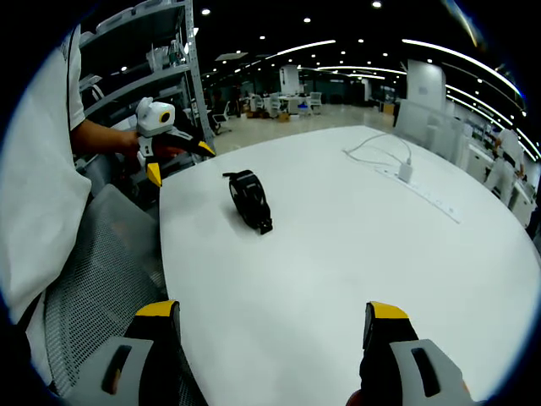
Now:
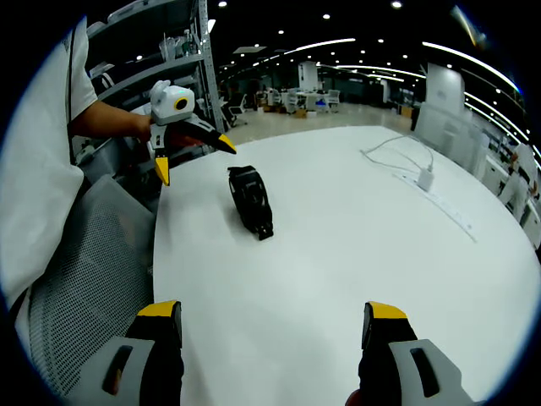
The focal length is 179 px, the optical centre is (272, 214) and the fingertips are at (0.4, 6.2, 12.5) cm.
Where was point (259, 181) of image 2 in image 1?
[258, 182]
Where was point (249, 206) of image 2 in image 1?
[250, 205]
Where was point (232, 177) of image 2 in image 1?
[233, 180]
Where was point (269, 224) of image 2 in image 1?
[268, 219]
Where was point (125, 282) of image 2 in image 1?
[135, 285]
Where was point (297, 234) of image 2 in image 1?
[294, 228]
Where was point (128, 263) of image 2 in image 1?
[136, 267]
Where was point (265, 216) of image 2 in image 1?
[264, 214]
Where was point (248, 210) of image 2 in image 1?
[249, 208]
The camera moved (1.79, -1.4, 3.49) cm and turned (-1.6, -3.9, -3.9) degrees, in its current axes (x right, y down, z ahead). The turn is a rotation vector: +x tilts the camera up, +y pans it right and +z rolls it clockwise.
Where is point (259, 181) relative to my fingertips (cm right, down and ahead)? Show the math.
In image 1: (258, 182)
Lens distortion: too large to triangulate
Depth ≈ 25.3 cm
Right of the camera = (x - centre x) · depth / focal length = (259 - 272) · 25.3 / 179 = -1.8 cm
Down from the camera = (y - centre y) · depth / focal length = (181 - 214) · 25.3 / 179 = -4.7 cm
From the fingertips = (right, down, depth) - fingertips = (-1.8, -4.7, 25.3) - (0.4, 6.2, 12.5) = (-2.2, -10.9, 12.8) cm
Between the fingers? no
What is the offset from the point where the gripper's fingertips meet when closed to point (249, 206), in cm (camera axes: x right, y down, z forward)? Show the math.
In image 1: (250, 205)
Lens distortion: small
With the camera's turn undone = (250, 205) rotated by (1.6, 3.9, 3.9) degrees = (263, 199)
Disparity in x = 263 - 249 = 14 px
Pixels from centre = 263 - 272 = -9 px
Depth = (focal length · move right - pixels from centre · move ahead) / disparity = (179 · 1.79 - (-9) · 3.49) / 14 = (320.41 - (-31.41)) / 14 = 351.82 / 14 = 25.1 cm
Right of the camera = (x - centre x) · depth / focal length = (249 - 272) · 25.1 / 179 = -3.2 cm
Down from the camera = (y - centre y) · depth / focal length = (206 - 214) · 25.1 / 179 = -1.1 cm
From the fingertips = (right, down, depth) - fingertips = (-3.2, -1.1, 25.1) - (0.4, 6.2, 12.5) = (-3.6, -7.3, 12.6) cm
Between the fingers? no
